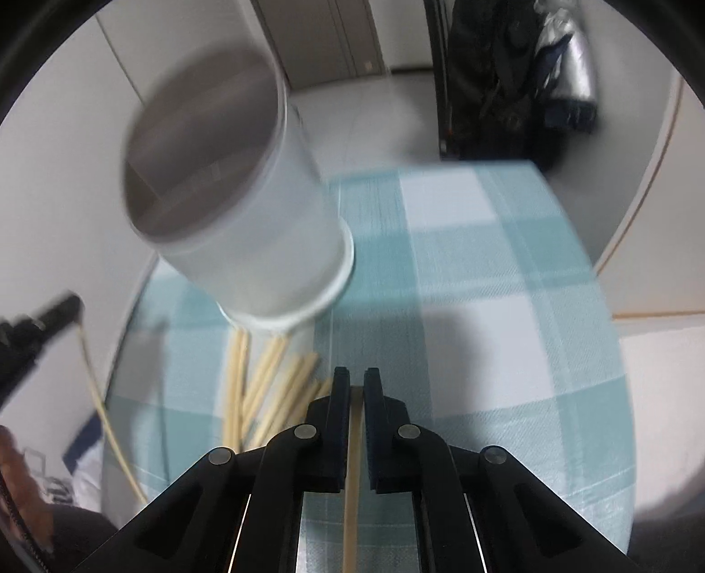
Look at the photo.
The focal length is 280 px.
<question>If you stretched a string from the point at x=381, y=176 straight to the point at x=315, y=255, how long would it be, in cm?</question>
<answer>14.3 cm.</answer>
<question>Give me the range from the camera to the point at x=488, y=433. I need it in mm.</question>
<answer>122 mm.</answer>
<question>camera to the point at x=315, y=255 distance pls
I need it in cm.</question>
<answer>16.5 cm.</answer>
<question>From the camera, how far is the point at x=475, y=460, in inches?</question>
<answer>2.6 in.</answer>
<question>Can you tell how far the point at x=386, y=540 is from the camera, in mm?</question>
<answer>101 mm.</answer>
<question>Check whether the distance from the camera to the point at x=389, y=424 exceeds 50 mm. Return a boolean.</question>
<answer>True</answer>
